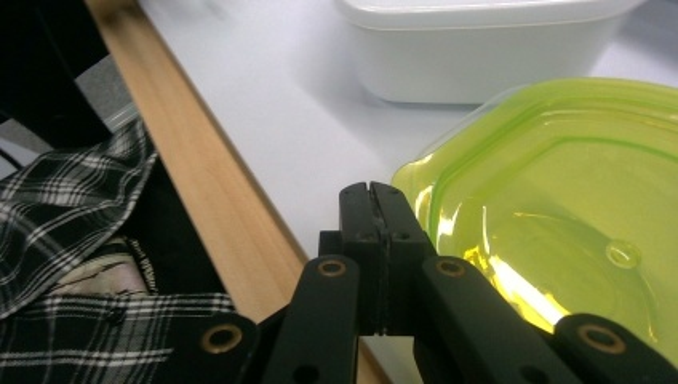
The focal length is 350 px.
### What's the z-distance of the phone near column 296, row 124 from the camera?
I can't answer that: there isn't a phone in the photo.

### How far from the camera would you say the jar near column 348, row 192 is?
I'd need a view that shows the jar, and this one doesn't.

